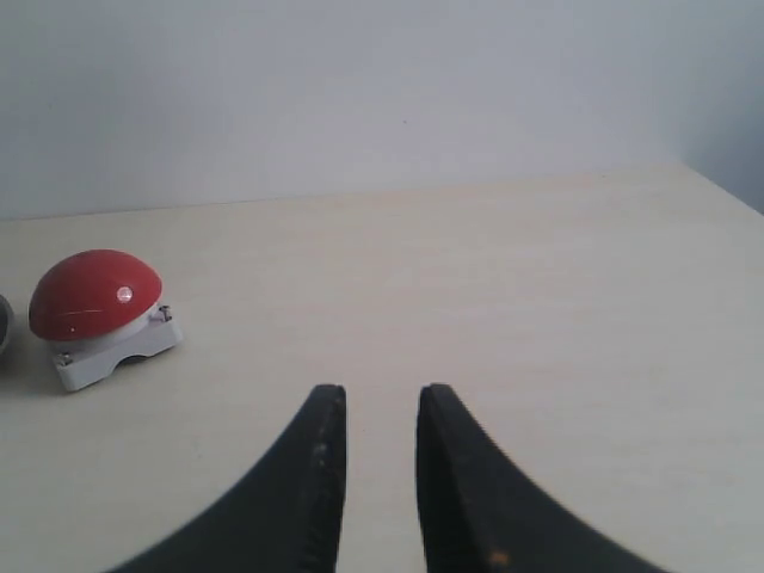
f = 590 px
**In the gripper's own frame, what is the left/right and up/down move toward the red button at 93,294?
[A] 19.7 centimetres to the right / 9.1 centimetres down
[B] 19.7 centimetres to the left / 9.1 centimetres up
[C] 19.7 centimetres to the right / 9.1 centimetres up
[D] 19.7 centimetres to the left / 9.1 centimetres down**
[D] 19.7 centimetres to the left / 9.1 centimetres down

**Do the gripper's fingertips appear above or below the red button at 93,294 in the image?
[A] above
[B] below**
[B] below

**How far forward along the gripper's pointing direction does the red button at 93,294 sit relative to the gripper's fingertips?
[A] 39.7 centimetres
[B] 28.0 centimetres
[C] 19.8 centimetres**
[B] 28.0 centimetres

